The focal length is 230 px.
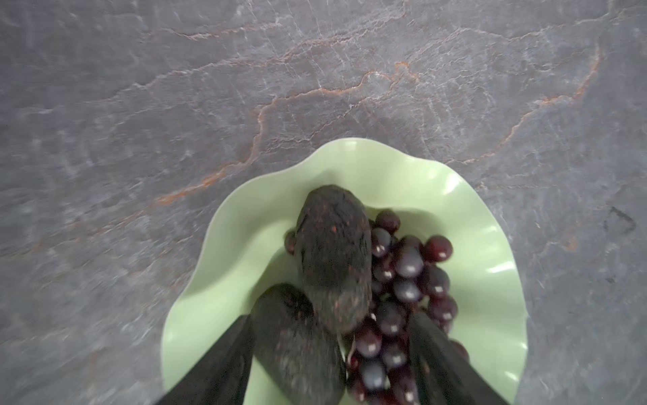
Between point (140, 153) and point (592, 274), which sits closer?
point (140, 153)

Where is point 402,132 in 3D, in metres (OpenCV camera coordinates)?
(0.072, -0.059, 0.216)

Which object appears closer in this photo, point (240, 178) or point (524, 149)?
point (240, 178)

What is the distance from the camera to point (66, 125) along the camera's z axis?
0.168 meters

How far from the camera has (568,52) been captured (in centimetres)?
25.9

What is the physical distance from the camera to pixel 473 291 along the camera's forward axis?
0.565 ft

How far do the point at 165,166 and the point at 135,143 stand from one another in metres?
0.027

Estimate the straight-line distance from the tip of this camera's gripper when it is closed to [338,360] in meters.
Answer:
0.080

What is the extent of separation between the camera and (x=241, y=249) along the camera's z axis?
140mm

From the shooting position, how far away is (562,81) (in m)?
0.255

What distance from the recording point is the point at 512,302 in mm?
160

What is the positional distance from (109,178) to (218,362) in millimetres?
177

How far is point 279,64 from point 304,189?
0.120 m

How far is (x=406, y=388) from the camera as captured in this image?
0.139 meters

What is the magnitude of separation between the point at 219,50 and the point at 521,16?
316mm

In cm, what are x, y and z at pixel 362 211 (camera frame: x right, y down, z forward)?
(2.0, 0.6, 12.6)

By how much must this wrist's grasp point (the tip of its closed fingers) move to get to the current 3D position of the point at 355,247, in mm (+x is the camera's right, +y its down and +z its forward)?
(16, -27, 27)

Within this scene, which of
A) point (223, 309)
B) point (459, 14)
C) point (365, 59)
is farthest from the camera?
point (459, 14)

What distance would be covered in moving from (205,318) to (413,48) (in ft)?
0.885

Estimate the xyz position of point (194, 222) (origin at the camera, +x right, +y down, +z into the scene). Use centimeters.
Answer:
(-10.4, 1.7, 18.0)

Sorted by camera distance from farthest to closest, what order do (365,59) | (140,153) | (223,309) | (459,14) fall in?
(459,14) → (365,59) → (140,153) → (223,309)

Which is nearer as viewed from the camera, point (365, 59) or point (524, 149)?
point (365, 59)

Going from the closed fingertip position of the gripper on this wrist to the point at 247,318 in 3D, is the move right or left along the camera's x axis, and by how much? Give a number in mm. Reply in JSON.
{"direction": "left", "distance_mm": 31}

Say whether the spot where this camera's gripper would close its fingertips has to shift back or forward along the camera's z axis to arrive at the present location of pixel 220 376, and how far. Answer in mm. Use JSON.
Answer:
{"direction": "back", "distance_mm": 25}

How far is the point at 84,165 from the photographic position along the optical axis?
16.9cm

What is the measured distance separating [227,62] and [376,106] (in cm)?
13.3

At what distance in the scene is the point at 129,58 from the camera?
6.98 inches
